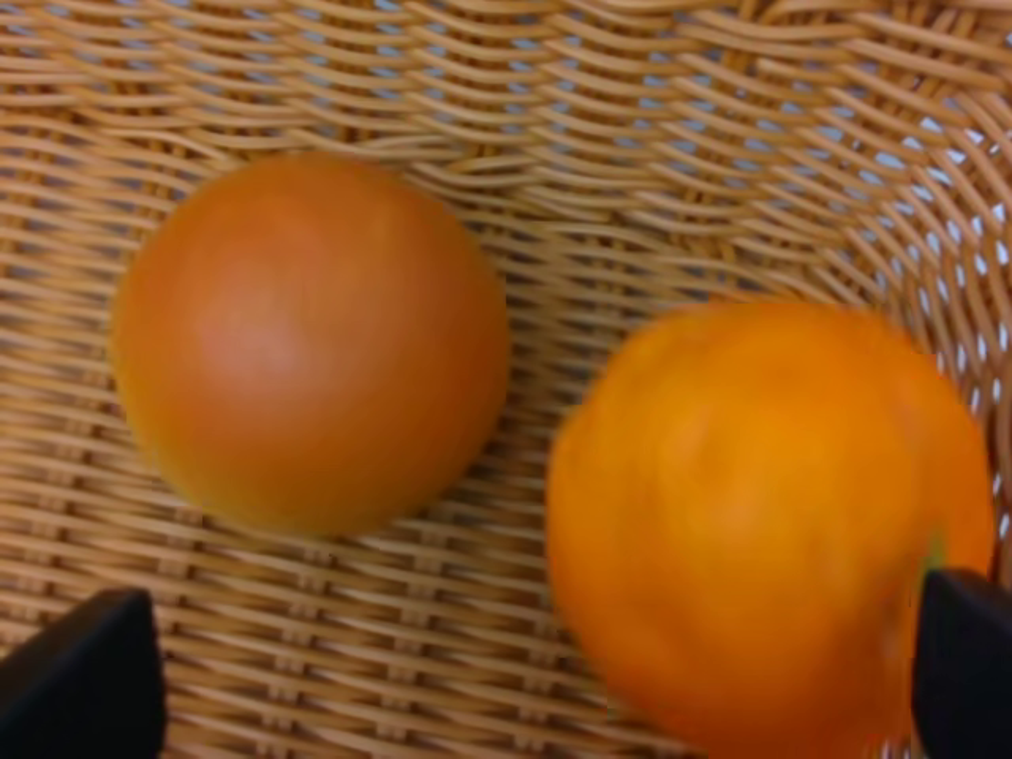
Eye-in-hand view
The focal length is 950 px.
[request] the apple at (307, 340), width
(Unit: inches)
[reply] About 2.8in across.
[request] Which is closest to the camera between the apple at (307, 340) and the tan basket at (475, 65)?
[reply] That would be the apple.
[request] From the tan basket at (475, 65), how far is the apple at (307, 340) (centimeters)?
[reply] Close to 7.2cm.
